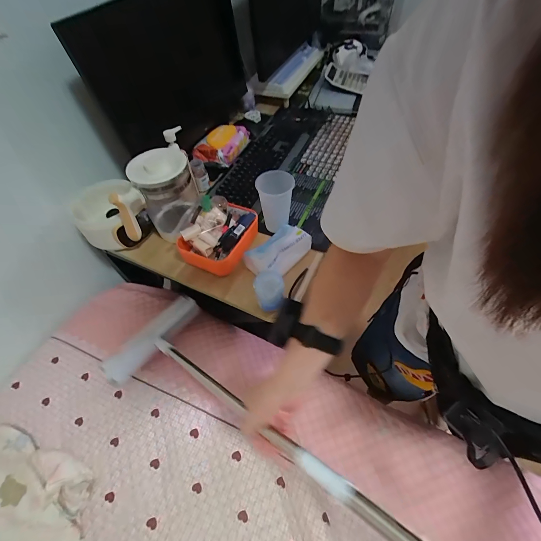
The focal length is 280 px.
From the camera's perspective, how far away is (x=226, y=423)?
60.8cm

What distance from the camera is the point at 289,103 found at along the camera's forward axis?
42.55 inches

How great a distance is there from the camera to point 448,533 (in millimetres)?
503

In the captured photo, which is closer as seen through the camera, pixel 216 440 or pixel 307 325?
pixel 307 325

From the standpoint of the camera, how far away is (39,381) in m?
0.685

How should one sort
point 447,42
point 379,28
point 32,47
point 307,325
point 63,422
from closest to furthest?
point 447,42 → point 307,325 → point 32,47 → point 63,422 → point 379,28

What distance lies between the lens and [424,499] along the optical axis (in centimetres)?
53.5

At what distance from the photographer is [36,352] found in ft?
2.388

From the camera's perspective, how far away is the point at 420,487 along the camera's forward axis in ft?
1.791

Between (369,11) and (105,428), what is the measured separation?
177.6cm

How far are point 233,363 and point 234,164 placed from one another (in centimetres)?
58.2

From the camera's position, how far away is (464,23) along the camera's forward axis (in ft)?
0.456

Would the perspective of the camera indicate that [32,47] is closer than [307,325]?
No

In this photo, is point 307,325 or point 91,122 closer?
point 307,325

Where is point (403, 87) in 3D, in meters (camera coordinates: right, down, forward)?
(0.084, -0.116, 0.178)

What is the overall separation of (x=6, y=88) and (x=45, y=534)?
0.861 metres

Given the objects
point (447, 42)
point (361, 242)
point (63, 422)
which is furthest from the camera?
point (63, 422)

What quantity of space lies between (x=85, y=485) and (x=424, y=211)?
756 mm

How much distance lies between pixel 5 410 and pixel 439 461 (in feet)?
3.138

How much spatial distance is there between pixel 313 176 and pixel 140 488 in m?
0.872

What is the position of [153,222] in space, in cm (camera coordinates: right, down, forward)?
(-29.9, -12.3, 70.9)

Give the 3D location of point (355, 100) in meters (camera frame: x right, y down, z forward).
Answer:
(0.312, -0.629, 1.034)

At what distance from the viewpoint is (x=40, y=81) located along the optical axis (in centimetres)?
56.7
